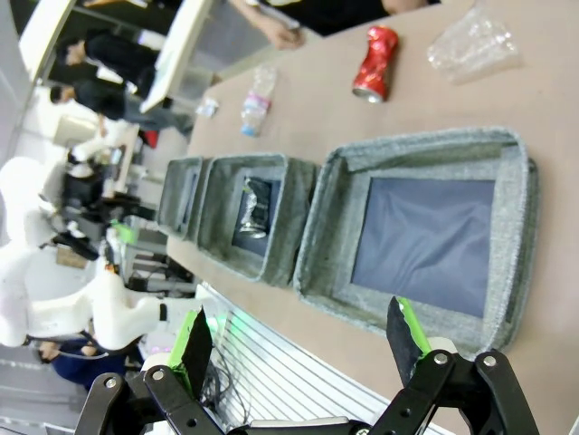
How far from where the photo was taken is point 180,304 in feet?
3.24

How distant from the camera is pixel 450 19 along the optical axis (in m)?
0.40

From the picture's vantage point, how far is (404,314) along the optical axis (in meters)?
0.12

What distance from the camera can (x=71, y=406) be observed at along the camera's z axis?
7.555ft

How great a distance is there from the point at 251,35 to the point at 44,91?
4.20 metres

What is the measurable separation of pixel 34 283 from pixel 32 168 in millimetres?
4085

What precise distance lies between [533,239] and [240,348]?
822mm

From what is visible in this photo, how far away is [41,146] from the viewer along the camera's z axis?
448.5 cm

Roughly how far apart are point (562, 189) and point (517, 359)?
0.19m

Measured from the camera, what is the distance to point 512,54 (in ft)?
1.04

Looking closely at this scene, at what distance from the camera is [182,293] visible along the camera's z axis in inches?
102.18

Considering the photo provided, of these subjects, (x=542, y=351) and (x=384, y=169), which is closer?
(x=542, y=351)

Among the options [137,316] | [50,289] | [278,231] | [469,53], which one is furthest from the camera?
[50,289]

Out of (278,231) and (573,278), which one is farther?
(278,231)

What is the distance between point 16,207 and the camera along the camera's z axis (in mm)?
472

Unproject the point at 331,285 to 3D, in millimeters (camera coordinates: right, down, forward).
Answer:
(64, 88, 486)

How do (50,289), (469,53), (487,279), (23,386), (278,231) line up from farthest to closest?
(50,289) > (23,386) > (278,231) > (469,53) > (487,279)

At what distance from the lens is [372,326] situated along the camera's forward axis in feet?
1.14

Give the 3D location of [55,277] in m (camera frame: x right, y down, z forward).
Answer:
(-3.010, 0.670, 3.514)

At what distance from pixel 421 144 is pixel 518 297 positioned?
20.0 centimetres

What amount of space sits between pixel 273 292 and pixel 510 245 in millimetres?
446

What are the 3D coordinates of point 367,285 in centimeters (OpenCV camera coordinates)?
(11.0, 8.3, 44.6)

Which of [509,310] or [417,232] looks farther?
[417,232]
